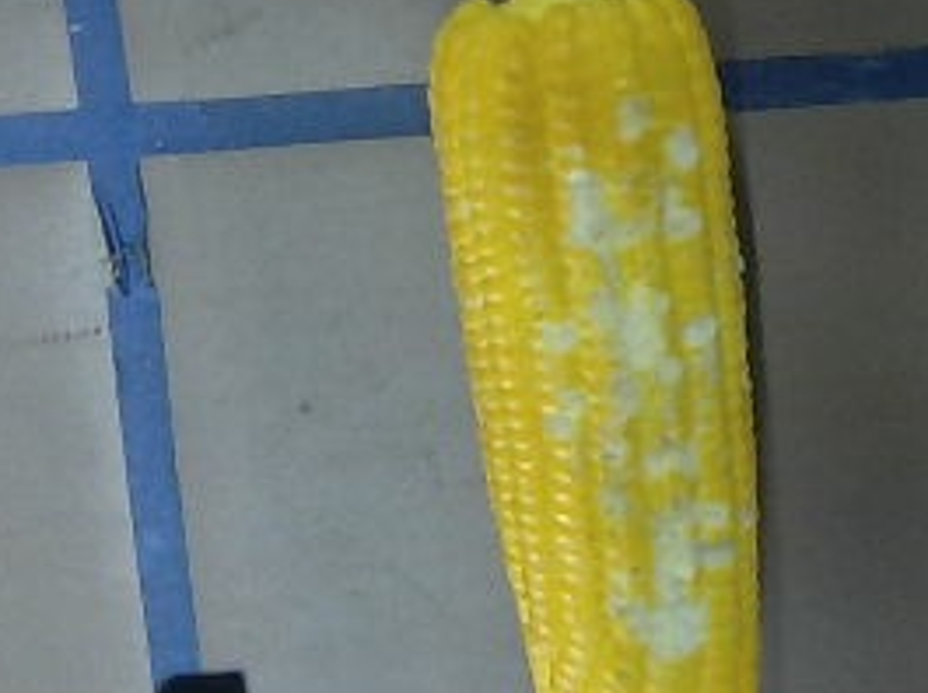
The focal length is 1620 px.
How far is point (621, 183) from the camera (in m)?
0.268
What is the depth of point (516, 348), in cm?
27.7
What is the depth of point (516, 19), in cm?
27.2
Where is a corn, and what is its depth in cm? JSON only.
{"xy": [572, 99], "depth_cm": 26.6}
